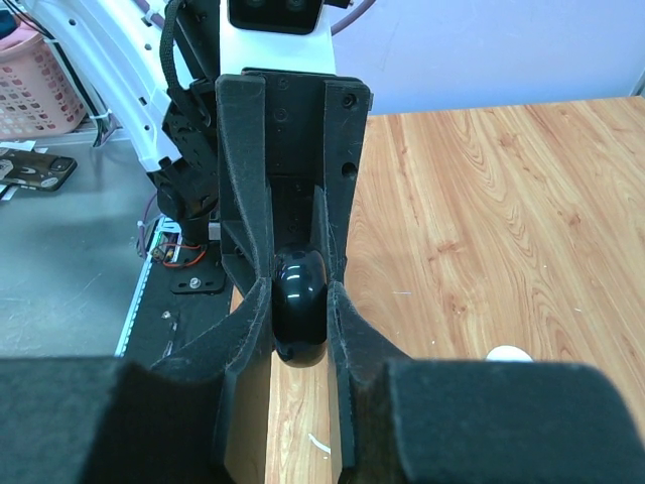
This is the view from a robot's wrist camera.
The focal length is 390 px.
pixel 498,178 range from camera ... 598 mm
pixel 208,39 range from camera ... 244 mm
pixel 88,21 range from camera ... 344 mm
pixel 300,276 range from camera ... 135 mm
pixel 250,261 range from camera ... 183 mm
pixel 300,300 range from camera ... 129 mm
